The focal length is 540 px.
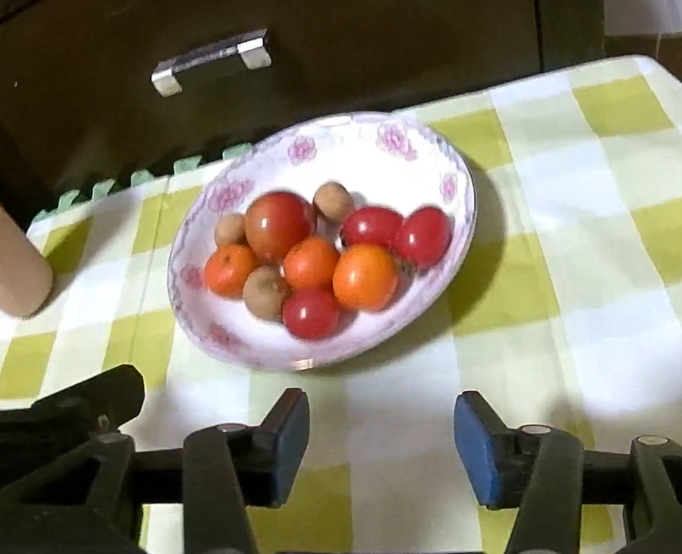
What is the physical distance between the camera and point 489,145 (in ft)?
1.083

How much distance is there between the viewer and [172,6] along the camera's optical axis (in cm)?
32.6

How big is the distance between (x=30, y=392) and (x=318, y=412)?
8.68 inches

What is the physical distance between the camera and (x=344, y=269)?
26.9 centimetres

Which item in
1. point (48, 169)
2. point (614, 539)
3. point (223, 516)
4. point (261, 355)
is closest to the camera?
point (223, 516)

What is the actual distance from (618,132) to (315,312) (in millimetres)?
218

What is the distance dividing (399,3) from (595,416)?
273mm

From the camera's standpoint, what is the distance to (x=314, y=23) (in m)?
0.335

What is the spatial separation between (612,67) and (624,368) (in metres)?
0.227

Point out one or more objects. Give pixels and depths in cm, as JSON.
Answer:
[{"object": "green-and-white checked cloth", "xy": [628, 246], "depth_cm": 25.7}, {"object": "large red tomato", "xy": [279, 224], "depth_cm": 29.5}, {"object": "metal handle", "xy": [210, 61], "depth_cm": 34.3}]

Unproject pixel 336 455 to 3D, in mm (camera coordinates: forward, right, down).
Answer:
(247, -3, 85)

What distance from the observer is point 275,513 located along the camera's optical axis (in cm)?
23.9

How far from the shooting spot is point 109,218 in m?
0.419

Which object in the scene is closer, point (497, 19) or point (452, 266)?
point (452, 266)

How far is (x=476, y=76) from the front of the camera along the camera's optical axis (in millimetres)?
357

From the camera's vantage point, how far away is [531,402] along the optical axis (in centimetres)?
23.1

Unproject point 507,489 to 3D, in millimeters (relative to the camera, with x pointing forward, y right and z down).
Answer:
(96, 32, 42)

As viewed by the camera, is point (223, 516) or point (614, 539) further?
point (614, 539)
